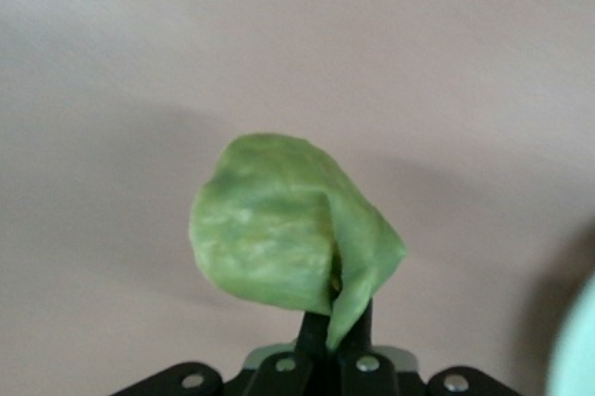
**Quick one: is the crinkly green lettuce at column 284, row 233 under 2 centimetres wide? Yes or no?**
no

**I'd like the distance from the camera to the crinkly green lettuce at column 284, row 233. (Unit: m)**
0.124 metres

